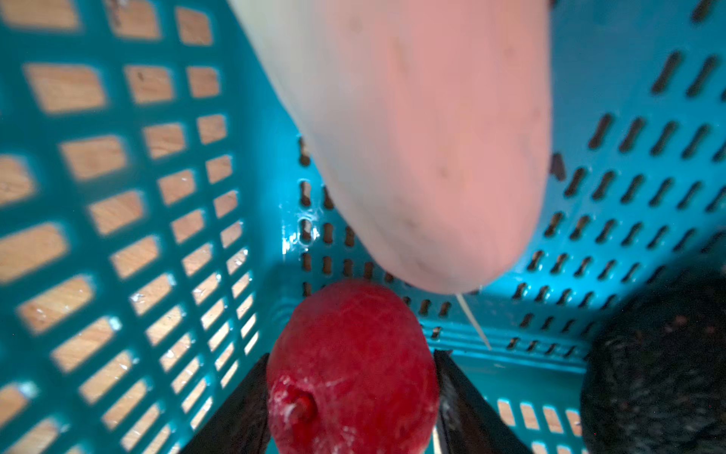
Query: Measure pixel column 211, row 291 to pixel column 651, row 171, straight line. Measure in millimeters. Digits only.
Result: 144
Query: Measure pixel column 638, row 333 to pixel column 650, row 184, straight line. Measure in millimeters. Digits only.
Result: 50
Query: Measure pixel column 120, row 345 to pixel column 313, row 361, straight line. Measure in millimeters. Digits only.
Result: 45
Query: Which is at less depth: pixel column 120, row 345 or pixel column 211, row 291?
Result: pixel column 120, row 345
Query: Is pixel column 650, row 184 less than 49 mm out from the lens? (Y/N)
Result: N
